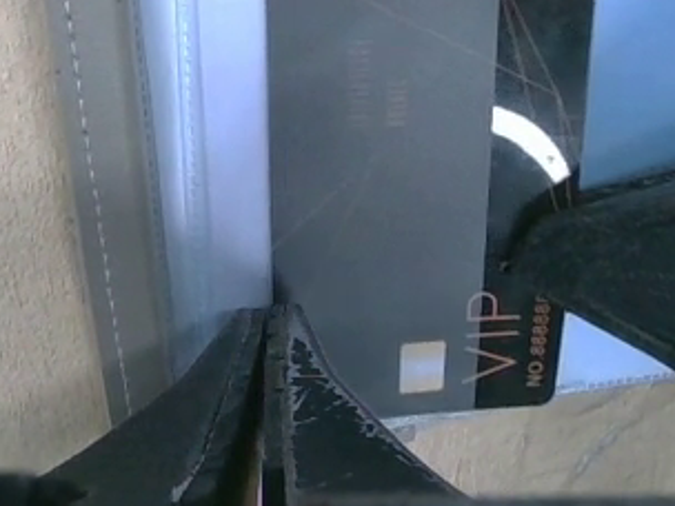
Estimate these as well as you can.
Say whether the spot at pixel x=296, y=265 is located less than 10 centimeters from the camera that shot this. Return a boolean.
False
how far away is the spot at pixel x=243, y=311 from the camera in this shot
13.8 centimeters.
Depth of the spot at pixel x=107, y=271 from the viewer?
14.3 centimeters.
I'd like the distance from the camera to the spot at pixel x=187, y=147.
13.4 centimeters.
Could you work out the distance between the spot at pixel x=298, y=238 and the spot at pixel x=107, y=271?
3.2 centimeters.
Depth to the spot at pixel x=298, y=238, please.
14.6 centimeters.
